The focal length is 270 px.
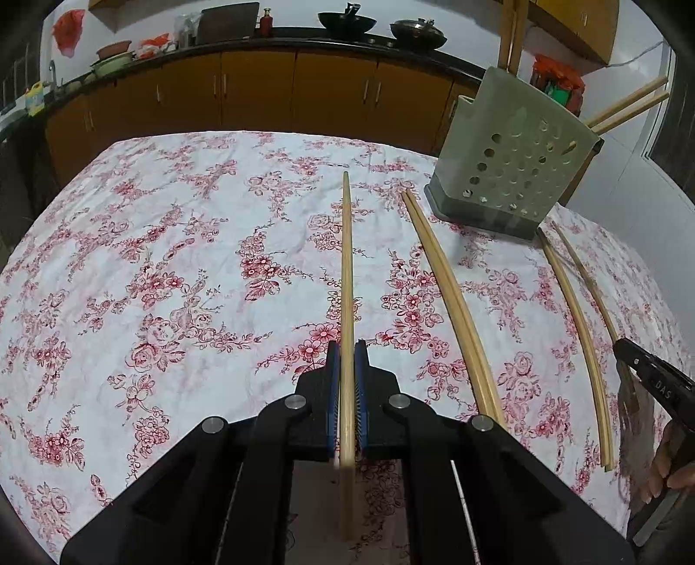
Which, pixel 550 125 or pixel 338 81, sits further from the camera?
pixel 338 81

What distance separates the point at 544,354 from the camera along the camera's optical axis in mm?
150

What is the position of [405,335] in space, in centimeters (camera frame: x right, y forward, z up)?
(3.3, 14.5, -3.0)

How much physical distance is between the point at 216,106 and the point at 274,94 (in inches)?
12.79

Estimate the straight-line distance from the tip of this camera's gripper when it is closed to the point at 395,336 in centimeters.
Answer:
3.1

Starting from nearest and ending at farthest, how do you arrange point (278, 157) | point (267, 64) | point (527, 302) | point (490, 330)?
point (490, 330) → point (527, 302) → point (278, 157) → point (267, 64)

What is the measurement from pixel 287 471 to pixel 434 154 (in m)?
1.539

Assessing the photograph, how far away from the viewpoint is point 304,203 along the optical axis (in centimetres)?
20.7

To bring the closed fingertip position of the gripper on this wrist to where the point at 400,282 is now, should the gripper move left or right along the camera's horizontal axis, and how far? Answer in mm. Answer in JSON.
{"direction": "right", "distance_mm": 34}

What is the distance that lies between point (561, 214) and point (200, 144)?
54.6 cm

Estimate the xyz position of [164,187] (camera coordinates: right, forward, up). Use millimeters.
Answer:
(-171, 198, 89)

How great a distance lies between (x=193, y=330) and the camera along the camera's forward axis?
4.88 inches

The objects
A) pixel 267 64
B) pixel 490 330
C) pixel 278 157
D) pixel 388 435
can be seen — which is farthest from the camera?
pixel 267 64

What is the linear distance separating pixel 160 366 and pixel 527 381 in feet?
0.704

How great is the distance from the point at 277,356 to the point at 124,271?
0.410 feet

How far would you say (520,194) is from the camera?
0.665ft

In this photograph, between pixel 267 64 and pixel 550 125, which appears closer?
pixel 550 125

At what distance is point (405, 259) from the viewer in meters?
0.184

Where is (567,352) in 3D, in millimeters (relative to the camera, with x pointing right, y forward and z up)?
(175, 154, -56)

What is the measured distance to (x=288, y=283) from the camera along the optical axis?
0.509ft

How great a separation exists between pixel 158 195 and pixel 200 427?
217 millimetres

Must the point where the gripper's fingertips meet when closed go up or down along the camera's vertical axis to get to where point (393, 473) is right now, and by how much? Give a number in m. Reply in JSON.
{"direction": "down", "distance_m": 0.052}

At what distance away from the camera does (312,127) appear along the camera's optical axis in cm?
120.4

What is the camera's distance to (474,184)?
0.199 meters

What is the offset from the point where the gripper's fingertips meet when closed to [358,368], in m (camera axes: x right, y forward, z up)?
(0.005, -0.027, 0.000)

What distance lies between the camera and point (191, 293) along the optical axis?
0.138 metres

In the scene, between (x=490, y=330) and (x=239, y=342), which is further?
(x=490, y=330)
